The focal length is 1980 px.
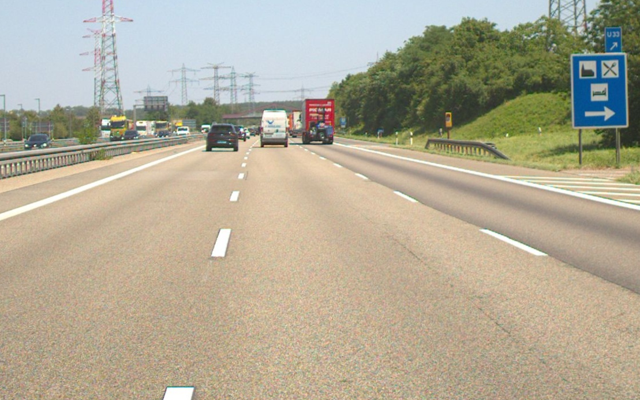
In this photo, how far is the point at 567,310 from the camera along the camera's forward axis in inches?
635

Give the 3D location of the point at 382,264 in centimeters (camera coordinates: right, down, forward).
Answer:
(67, 69, 2132)

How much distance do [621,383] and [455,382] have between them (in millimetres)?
980

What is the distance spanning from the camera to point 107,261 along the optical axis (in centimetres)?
2142

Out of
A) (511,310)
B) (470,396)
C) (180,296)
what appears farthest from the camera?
(180,296)

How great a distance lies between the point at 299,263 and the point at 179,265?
1523 mm

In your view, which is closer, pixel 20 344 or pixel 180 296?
pixel 20 344

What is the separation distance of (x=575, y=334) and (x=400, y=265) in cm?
652

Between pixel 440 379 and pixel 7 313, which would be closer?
pixel 440 379

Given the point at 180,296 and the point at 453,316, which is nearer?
the point at 453,316

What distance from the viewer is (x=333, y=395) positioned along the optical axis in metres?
11.3

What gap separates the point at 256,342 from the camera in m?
13.7

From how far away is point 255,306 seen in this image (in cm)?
1656

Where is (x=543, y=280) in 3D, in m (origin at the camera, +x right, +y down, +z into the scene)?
(2.18, 0.78, 19.33)

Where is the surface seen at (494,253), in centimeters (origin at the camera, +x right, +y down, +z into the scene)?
(203, 62, 2312)

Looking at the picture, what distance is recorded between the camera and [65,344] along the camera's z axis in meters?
13.7

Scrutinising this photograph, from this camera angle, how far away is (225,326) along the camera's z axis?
48.3 ft

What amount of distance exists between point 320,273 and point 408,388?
8.58 meters

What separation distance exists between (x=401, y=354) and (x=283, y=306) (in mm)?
3460

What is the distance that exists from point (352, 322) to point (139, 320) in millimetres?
1642

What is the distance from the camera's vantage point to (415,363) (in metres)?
12.6

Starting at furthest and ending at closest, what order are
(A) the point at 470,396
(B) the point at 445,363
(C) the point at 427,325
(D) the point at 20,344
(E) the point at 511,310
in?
(E) the point at 511,310, (C) the point at 427,325, (D) the point at 20,344, (B) the point at 445,363, (A) the point at 470,396

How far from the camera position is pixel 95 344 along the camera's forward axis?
13673 mm
